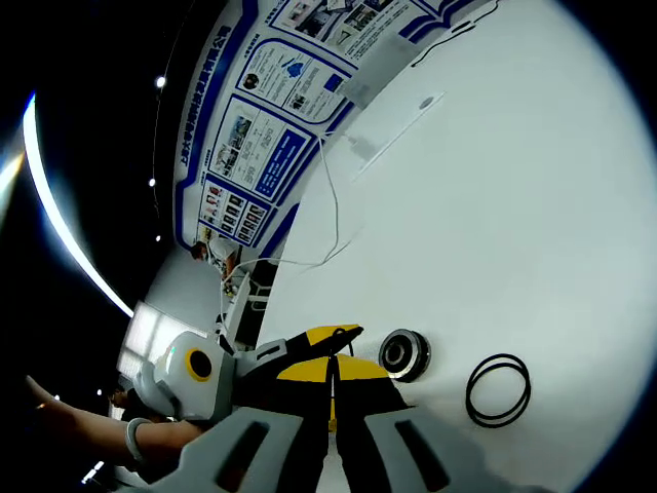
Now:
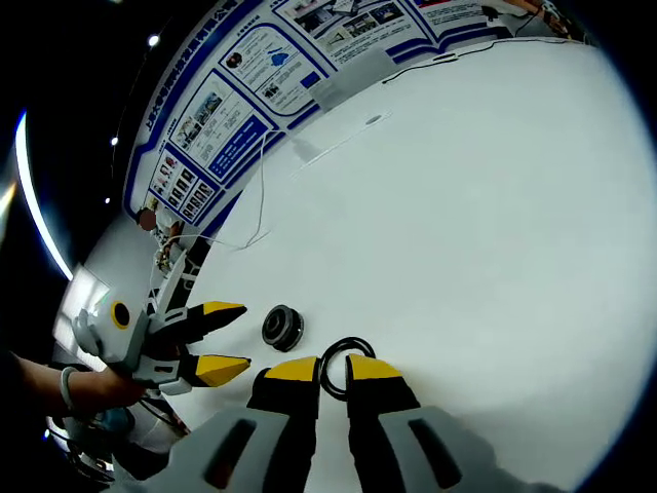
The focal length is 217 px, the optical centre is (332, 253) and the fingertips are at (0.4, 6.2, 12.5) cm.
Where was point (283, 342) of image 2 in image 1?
[411, 373]
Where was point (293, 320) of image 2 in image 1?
[421, 346]
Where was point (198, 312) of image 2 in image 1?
[301, 344]
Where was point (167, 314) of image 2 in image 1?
[258, 350]
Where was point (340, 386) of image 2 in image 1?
[490, 413]
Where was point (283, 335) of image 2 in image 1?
[413, 366]
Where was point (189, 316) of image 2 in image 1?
[290, 350]
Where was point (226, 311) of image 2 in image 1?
[338, 336]
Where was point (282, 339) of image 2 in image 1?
[411, 371]
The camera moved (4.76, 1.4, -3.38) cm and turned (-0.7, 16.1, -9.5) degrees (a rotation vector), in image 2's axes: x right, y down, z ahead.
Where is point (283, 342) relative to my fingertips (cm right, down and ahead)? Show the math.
Match in image 1: (411, 373)
Lens distortion: too large to triangulate
Depth by eye ≈ 18.0 cm
Right of the camera ≈ -4.4 cm
Down from the camera ≈ 8.0 cm
From the fingertips = (right, down, depth) − fingertips = (-4.4, 8.0, 18.0) − (0.4, 6.2, 12.5) = (-4.8, 1.8, 5.5) cm
Would closing now pinch that exact spot? no
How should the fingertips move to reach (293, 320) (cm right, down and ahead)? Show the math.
Match in image 1: (421, 346)
Lens distortion: too large to triangulate
Depth by eye ≈ 18.7 cm
Right of the camera ≈ -3.6 cm
Down from the camera ≈ 6.0 cm
From the fingertips = (right, down, depth) − fingertips = (-3.6, 6.0, 18.7) − (0.4, 6.2, 12.5) = (-4.0, -0.2, 6.2) cm
Would closing now pinch that exact spot? no
